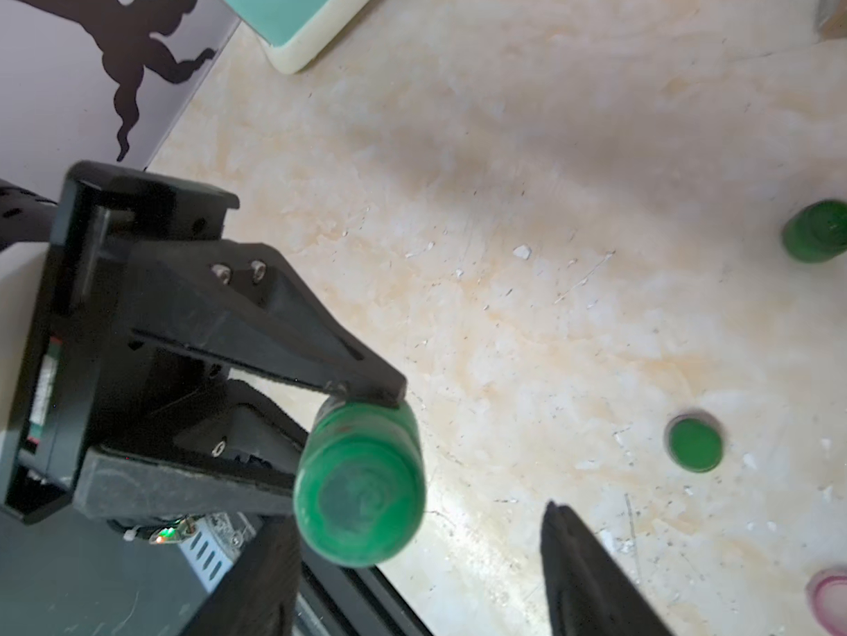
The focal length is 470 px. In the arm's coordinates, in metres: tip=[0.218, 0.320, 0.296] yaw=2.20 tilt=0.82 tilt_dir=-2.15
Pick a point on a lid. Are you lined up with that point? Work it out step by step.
Lid: at (359, 494)
Where the gripper would land, going straight down: (555, 453)
Gap right in the picture: about -0.021 m
Gap up in the picture: about 0.004 m
Picture right, in the arm's axes = (cos(yaw), sin(yaw)) = (cos(2.20), sin(2.20)) = (-0.589, 0.808)
Picture up, in the arm's axes = (-sin(yaw), cos(yaw)) = (-0.808, -0.589)
Move = gap right * picture right + gap up * picture up = -0.021 * (-0.589, 0.808) + 0.004 * (-0.808, -0.589) = (0.009, -0.019) m
Target = tip + move = (0.218, 0.320) + (0.009, -0.019) = (0.227, 0.301) m
Length of the move = sqrt(0.009^2 + (-0.019)^2) = 0.021 m
Lined up (within 0.02 m)? 0.021 >= 0.02, so no
